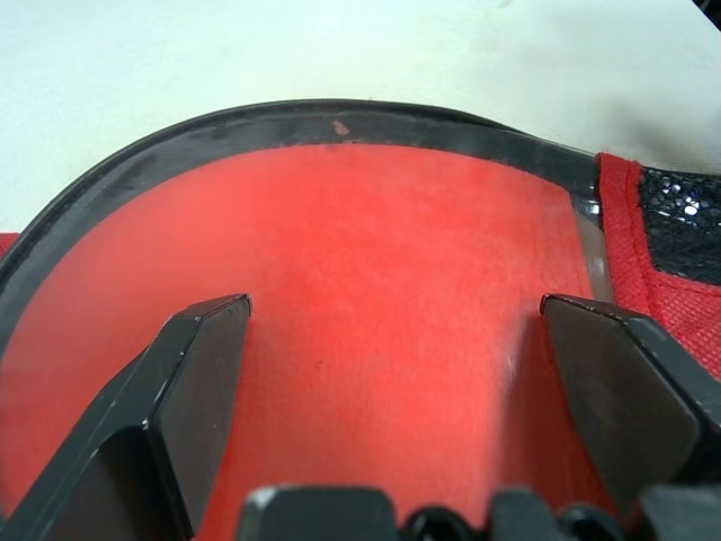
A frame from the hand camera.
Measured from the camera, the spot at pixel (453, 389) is 0.096m away.
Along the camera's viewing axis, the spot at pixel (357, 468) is 0.088m out.
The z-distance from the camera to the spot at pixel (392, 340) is 0.104m.
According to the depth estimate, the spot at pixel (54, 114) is 0.190m from the camera.
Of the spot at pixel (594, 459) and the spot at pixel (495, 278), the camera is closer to the spot at pixel (594, 459).
